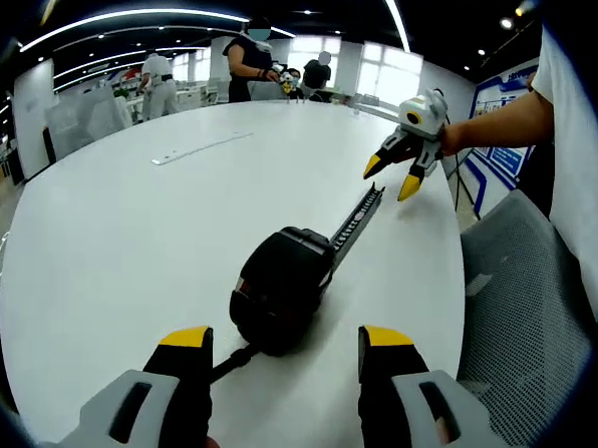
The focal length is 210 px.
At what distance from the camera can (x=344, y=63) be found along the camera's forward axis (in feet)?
14.443

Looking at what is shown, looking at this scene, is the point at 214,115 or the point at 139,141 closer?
the point at 139,141

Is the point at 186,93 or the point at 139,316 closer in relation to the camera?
the point at 139,316

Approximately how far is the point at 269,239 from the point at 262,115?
87.4 cm

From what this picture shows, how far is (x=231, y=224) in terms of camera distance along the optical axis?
10.06 inches

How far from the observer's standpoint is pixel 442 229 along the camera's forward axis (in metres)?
0.329

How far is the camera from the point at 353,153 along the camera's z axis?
56.0 cm

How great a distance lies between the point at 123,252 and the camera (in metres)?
0.188

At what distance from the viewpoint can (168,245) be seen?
0.211 meters

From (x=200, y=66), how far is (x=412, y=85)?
5.824 m

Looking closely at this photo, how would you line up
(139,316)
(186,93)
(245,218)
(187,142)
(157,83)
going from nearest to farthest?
1. (139,316)
2. (245,218)
3. (187,142)
4. (157,83)
5. (186,93)

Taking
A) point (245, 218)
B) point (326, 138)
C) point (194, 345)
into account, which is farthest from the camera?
point (326, 138)

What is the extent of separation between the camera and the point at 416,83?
391.5cm

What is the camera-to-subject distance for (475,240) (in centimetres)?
29.7

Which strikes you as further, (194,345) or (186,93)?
(186,93)

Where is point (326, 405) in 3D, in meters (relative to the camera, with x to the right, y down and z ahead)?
(0.021, 0.134, 0.113)

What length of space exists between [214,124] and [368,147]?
53.9cm

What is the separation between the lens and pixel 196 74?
14.815ft

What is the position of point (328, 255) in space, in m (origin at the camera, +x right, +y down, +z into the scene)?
(0.018, 0.019, 0.128)

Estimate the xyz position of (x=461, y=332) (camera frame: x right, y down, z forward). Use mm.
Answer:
(189, 122, 167)

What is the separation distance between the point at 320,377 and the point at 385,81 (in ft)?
19.981

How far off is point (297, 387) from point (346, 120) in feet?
3.877

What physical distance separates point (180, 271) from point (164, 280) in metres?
0.020
